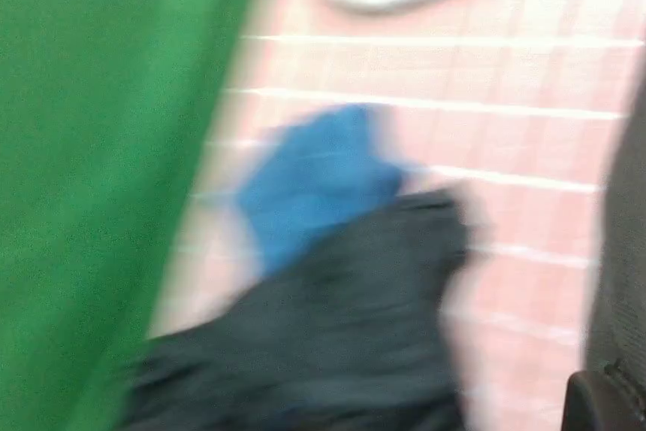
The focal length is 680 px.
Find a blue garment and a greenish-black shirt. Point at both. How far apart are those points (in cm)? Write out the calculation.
Blue garment: at (318, 179), depth ≈ 49.7 cm
Greenish-black shirt: at (339, 351), depth ≈ 46.5 cm
Difference in the image plane ≈ 12.3 cm
Depth difference = 49.7 - 46.5 = 3.2 cm
Straight-line distance = √(difference in the image plane² + depth difference²) = √(12.3² + 3.2²) = 12.7 cm
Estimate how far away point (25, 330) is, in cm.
51.7
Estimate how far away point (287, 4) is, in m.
0.569
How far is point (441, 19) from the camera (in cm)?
49.9
